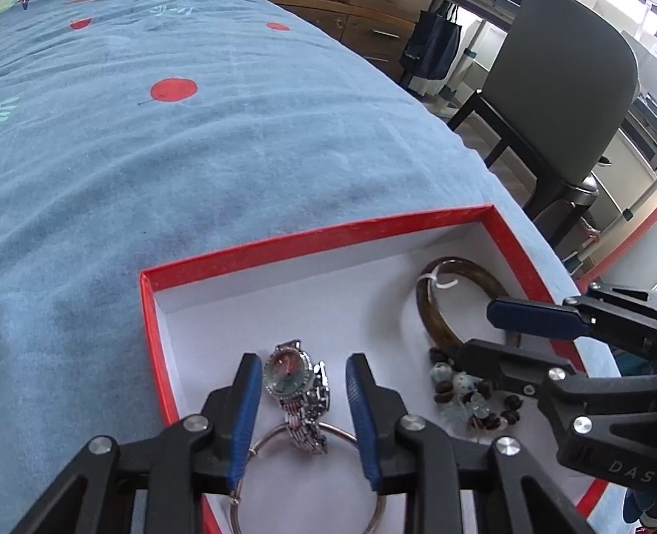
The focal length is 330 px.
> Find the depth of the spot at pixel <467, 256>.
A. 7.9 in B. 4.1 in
A. 7.9 in
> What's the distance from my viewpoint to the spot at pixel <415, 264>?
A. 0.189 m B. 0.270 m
A. 0.189 m
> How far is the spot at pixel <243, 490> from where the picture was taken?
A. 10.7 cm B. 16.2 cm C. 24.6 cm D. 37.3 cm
A. 10.7 cm
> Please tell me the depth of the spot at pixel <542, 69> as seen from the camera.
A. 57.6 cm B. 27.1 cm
A. 57.6 cm
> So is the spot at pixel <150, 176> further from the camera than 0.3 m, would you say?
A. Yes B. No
B. No
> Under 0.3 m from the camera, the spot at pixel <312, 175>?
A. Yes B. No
A. Yes
